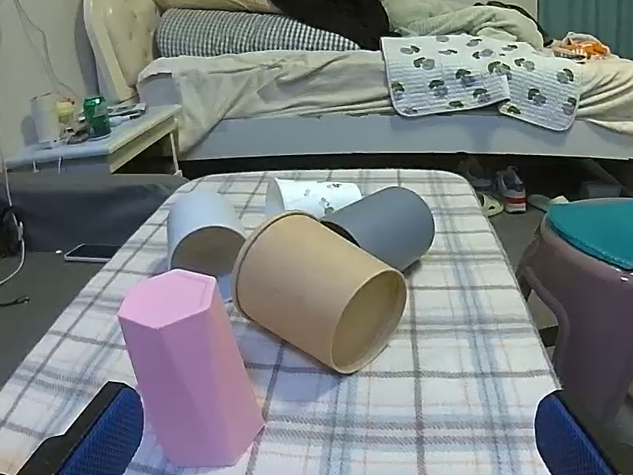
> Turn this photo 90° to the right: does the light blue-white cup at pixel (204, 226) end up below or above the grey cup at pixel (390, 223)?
Above.
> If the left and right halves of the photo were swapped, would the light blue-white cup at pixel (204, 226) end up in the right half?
Yes.
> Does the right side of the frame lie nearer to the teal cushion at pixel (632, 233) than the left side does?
Yes.
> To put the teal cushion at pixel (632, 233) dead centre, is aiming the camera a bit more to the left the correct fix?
No.
